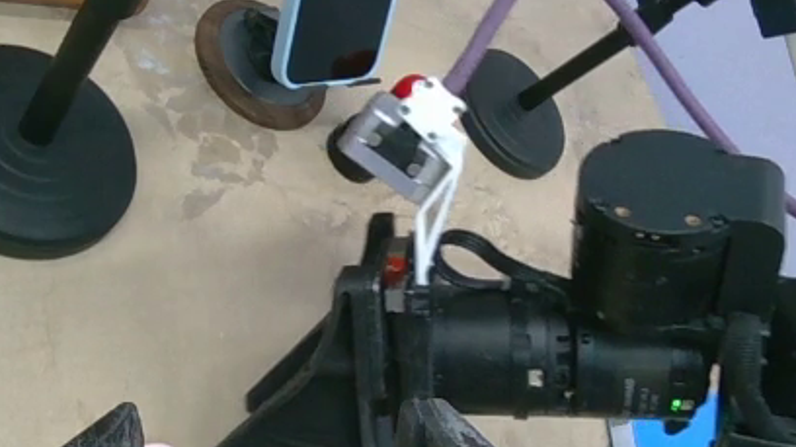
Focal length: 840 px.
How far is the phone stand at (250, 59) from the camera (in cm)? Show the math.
True size ≈ 9.0 cm
Opposite edges: (217, 5), (292, 128)
Size in pixels = √((292 - 217)² + (128 - 5)²) = 144 px
Depth = focal length × true size / size in pixels = 840 × 9.0 / 144 = 52.5 cm
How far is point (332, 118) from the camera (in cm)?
55.3
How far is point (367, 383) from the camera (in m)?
0.32
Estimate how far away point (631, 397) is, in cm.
32.5
